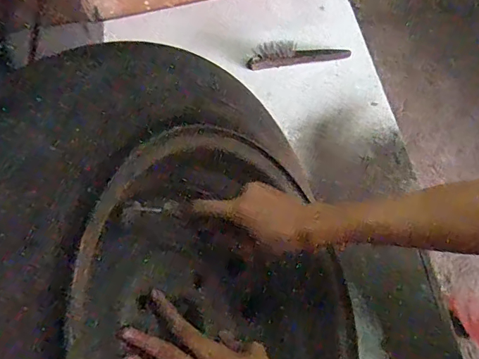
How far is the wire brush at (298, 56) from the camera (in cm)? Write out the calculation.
Edge pixels: (245, 64), (351, 51)
Physical size across the line of sight ≈ 22.3 cm
Size in pixels = √((351 − 245)² + (64 − 51)²) = 107 px
Focal length ≈ 430 px
Distance from the camera = focal length × physical size ÷ size in pixels = 430 × 22.3 ÷ 107 = 89.6 cm
